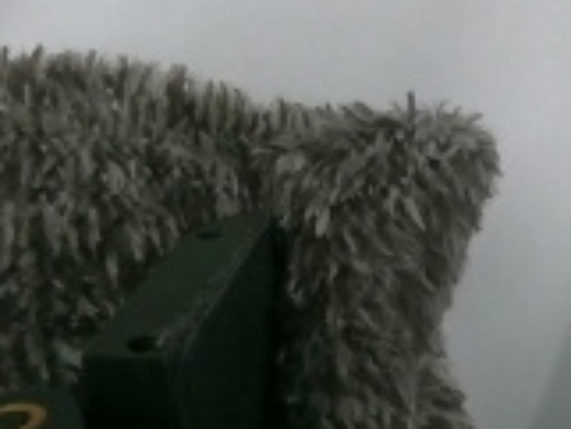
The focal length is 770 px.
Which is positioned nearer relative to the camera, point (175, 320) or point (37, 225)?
point (175, 320)

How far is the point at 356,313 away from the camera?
90mm

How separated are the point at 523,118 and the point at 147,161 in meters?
0.081

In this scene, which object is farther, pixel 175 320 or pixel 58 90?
pixel 58 90

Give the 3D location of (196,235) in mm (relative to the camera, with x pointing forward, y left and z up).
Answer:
(87, 9, -2)

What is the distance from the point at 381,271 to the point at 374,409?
16 mm

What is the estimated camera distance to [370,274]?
0.296 ft

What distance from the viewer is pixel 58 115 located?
9.4cm

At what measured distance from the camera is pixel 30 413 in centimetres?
6.8

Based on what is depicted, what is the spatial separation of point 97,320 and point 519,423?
7.6 cm

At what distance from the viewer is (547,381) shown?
0.129 metres

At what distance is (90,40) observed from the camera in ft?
0.515

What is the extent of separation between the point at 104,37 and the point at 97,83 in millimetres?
60

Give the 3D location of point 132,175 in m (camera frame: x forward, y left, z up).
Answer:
(0.091, 0.016, 0.004)

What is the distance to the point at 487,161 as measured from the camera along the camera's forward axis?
0.297 feet

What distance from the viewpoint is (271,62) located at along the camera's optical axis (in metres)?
0.152

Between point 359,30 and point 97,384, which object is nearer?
point 97,384

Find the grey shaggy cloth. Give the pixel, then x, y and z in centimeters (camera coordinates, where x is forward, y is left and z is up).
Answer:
[51, 303], at (8.7, 2.4, -0.9)
